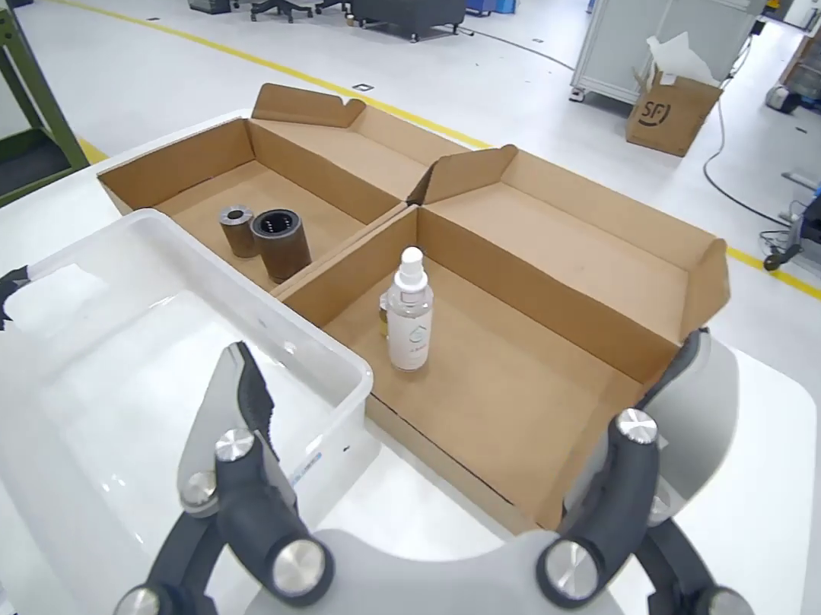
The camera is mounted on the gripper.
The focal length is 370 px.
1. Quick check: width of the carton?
~0.38m
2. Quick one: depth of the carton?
~1.93m
